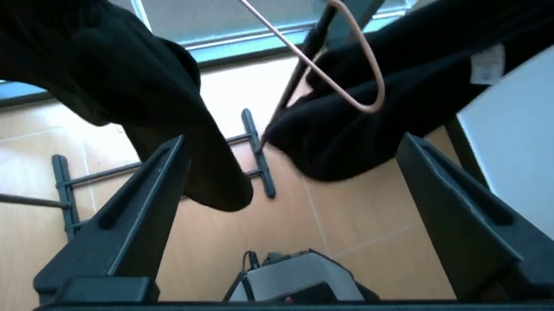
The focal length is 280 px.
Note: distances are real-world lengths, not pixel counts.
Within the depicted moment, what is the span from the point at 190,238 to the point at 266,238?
310 mm

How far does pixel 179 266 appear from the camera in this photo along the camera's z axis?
1.09 m

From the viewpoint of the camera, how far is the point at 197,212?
1154 millimetres

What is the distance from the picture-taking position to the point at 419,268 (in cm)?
128.4

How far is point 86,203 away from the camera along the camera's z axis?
1084 mm

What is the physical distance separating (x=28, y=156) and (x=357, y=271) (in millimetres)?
1428

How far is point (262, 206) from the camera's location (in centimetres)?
121.1

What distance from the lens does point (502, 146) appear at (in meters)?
1.26

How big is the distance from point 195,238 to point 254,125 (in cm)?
53.7

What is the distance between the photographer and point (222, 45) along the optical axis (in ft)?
4.21

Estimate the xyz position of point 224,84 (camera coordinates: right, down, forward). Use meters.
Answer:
(-0.234, -0.326, 1.309)

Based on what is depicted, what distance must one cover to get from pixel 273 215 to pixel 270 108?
0.50 meters

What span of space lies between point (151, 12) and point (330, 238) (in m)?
1.15

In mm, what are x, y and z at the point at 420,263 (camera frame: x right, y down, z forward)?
(674, 512, 1290)

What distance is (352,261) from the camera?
4.041ft

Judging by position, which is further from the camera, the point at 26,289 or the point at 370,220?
the point at 370,220

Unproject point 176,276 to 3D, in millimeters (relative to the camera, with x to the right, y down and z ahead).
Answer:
(-384, 476, 1082)

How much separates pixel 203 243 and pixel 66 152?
0.66 metres

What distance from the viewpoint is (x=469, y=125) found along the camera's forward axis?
137.7cm
